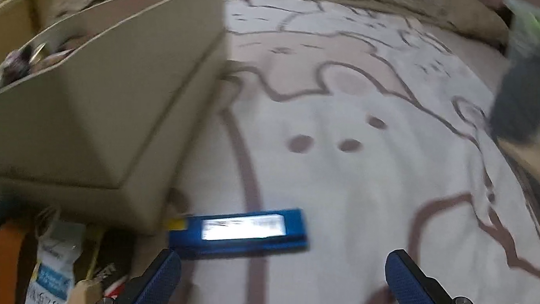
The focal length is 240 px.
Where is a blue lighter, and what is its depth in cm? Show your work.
Position in the image: (211, 236)
Opposite edges: (236, 213), (239, 255)
Size in the image = √((239 − 236)² + (255 − 213)²) = 42 px
Actual size ≈ 2.4 cm
Depth = focal length × actual size / size in the image = 240 × 2.4 / 42 = 13.7 cm
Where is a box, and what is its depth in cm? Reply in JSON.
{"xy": [90, 135], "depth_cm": 7.5}
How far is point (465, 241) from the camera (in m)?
0.132
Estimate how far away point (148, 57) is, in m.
0.106
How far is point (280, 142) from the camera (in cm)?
18.9
